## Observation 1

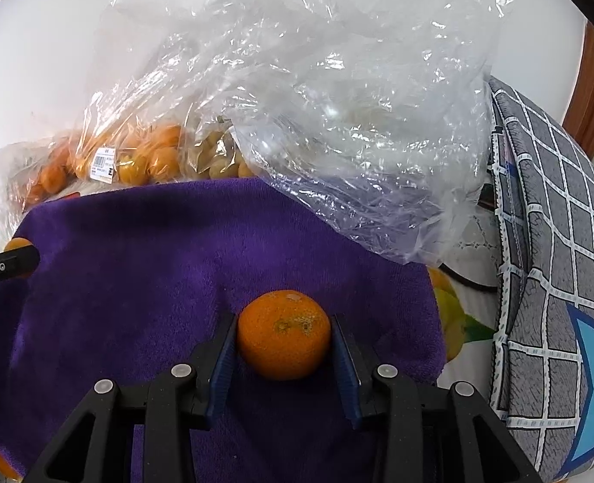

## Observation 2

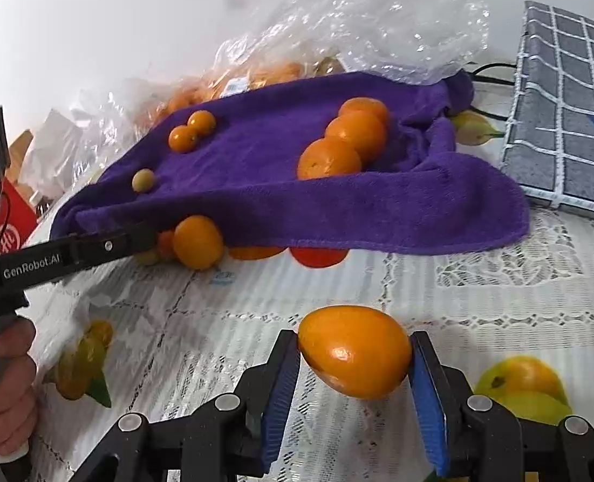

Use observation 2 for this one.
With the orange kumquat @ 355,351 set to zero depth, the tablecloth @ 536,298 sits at 2.3 cm.
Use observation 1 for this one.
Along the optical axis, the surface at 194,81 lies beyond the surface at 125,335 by 8.7 cm.
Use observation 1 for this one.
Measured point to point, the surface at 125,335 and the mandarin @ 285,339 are 10.2 cm apart.
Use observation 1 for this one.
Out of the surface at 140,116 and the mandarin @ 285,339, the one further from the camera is the surface at 140,116.
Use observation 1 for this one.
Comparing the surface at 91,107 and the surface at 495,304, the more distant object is the surface at 91,107.
